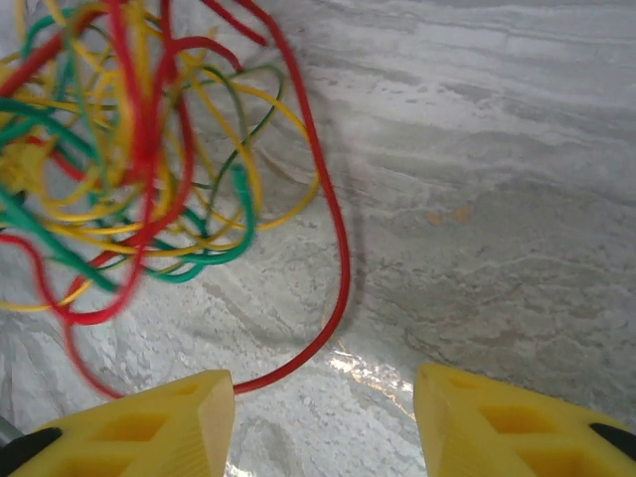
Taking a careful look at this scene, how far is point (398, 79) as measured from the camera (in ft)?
0.370

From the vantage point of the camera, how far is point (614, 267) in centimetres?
8.8

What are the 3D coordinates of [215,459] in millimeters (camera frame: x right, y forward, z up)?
(-22, 81, -46)

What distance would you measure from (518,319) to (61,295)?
23.6 centimetres

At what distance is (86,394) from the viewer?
0.694 ft

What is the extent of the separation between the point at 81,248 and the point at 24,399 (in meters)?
0.131

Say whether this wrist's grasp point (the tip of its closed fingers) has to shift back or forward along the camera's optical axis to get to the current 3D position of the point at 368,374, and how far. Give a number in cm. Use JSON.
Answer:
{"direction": "forward", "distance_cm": 2.9}

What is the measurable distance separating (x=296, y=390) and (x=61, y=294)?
0.547 ft

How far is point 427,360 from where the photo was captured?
0.112 m

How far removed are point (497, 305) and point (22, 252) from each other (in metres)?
0.276

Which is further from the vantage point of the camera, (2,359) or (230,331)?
(2,359)

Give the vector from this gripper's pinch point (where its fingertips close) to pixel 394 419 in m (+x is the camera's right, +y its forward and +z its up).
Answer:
(0.022, 0.024, -0.020)

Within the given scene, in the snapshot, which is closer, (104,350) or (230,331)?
(230,331)

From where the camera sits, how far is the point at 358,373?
12.4 cm

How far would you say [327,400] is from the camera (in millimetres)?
130

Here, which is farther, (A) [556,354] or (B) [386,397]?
(B) [386,397]

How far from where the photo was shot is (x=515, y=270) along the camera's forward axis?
0.099 metres

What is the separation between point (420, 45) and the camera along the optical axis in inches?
4.29

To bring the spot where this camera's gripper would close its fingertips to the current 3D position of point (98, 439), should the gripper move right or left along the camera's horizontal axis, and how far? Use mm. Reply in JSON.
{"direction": "left", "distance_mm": 38}

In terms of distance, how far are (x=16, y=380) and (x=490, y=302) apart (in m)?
0.304

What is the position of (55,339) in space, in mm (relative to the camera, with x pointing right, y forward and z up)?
(-157, 228, -60)

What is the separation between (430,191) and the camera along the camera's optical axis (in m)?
0.109

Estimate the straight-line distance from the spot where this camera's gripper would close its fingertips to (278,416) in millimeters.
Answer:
59

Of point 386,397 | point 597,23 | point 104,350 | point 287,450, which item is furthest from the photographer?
point 104,350

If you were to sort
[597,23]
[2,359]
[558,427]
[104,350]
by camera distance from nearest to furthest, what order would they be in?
[558,427] → [597,23] → [104,350] → [2,359]

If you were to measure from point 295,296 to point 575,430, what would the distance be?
3.52 inches

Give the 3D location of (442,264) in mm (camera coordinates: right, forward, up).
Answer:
(34, 108, -7)
